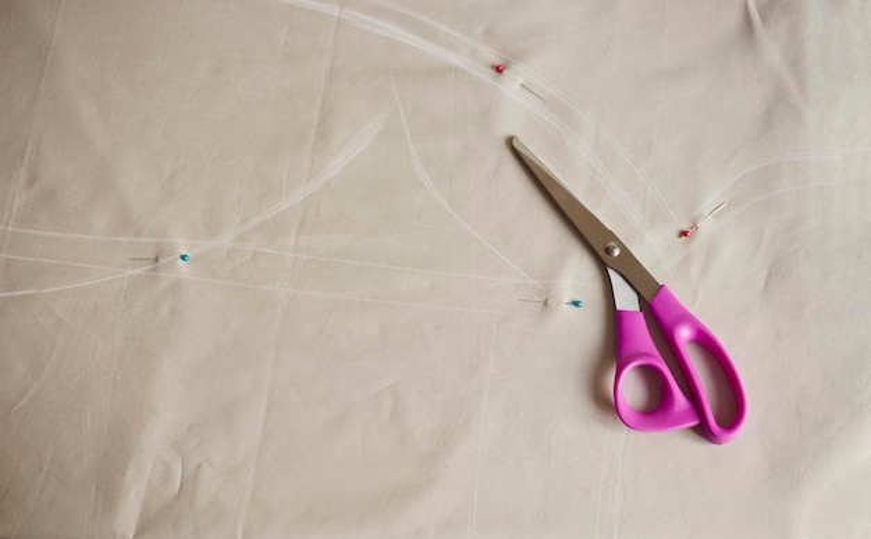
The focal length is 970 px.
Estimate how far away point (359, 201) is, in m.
0.582
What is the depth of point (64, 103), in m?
0.586
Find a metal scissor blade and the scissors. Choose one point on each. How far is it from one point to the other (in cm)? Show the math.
Metal scissor blade: at (592, 227), depth ≈ 57.7 cm
Scissors: at (640, 334), depth ≈ 56.1 cm
Difference across the image ≈ 6.7 cm
Depth difference = 57.7 - 56.1 = 1.6 cm
Distance = √(difference across the image² + depth difference²) = √(6.7² + 1.6²) = 6.9 cm
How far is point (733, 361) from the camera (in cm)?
57.7
